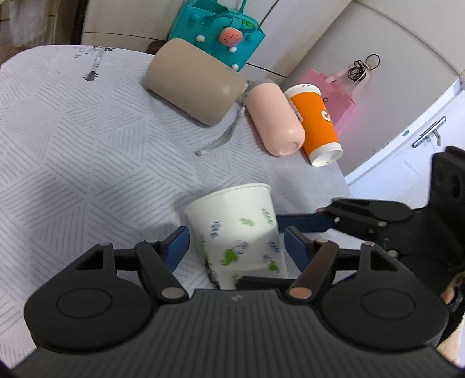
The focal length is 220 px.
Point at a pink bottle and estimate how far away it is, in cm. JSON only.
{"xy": [281, 131], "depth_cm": 26.9}
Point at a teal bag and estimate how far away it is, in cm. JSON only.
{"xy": [200, 21], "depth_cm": 52.3}
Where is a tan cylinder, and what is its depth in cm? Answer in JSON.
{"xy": [183, 74], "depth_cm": 20.9}
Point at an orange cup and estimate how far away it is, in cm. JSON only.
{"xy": [322, 146], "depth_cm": 32.1}
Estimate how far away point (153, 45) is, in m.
0.643
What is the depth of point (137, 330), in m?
0.042
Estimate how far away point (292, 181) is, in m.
0.298
